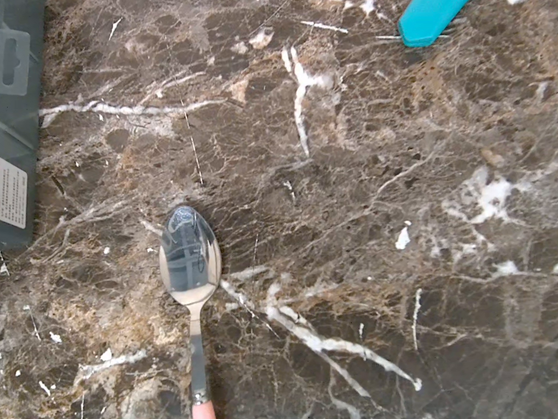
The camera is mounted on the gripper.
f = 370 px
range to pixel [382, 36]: 239mm
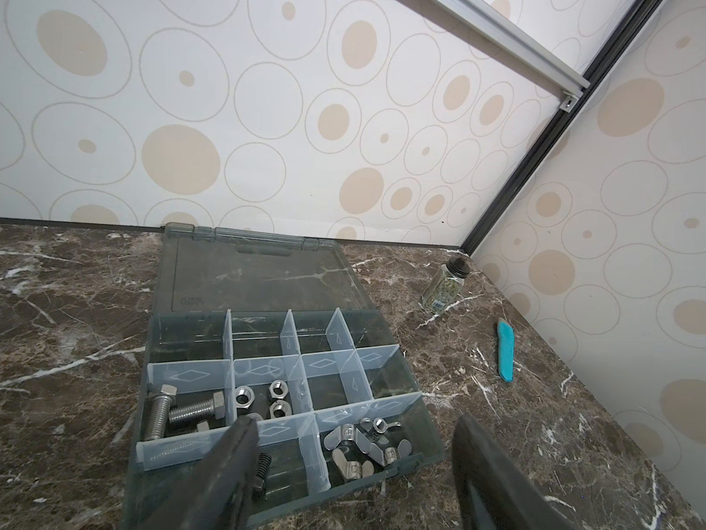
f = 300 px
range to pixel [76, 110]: 371mm
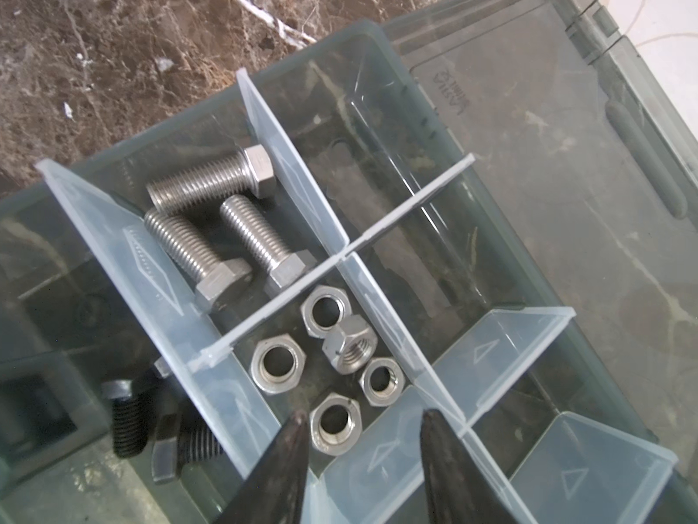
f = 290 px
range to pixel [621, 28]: 231mm
